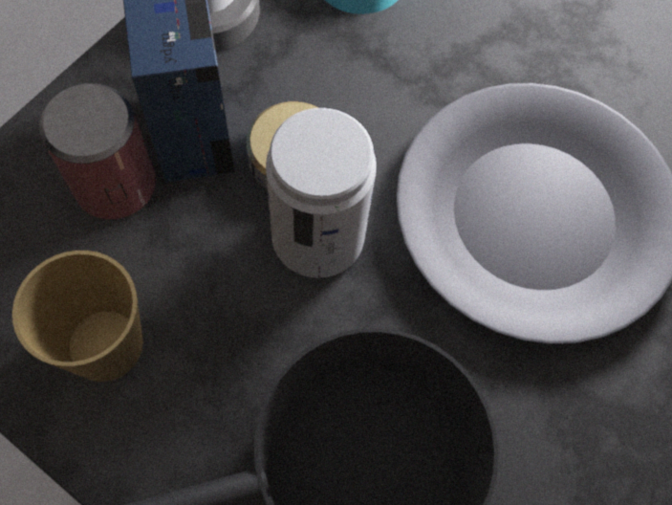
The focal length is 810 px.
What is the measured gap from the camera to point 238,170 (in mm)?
748

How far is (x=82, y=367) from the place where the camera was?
1.920 ft

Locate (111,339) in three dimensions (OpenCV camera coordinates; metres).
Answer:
(-0.188, 0.073, 0.676)

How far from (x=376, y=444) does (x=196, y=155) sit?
0.291m

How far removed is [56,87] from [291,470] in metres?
0.428

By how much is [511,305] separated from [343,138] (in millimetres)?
221

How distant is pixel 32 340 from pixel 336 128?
27.4 centimetres

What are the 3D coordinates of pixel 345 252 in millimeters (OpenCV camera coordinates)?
(8, 0, 667)

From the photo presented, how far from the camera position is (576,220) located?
73.6cm

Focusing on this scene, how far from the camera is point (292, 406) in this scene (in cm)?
65.9

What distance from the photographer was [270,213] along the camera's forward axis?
650 mm

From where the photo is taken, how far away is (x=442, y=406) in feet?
2.180

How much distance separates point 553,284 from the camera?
711mm

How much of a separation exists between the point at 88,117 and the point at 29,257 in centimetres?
15.0

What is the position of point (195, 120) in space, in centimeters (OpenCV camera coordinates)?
(-11.5, -10.8, 65.7)

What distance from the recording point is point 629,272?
71.0 centimetres

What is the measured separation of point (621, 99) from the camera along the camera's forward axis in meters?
0.795

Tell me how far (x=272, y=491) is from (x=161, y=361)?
0.143 metres
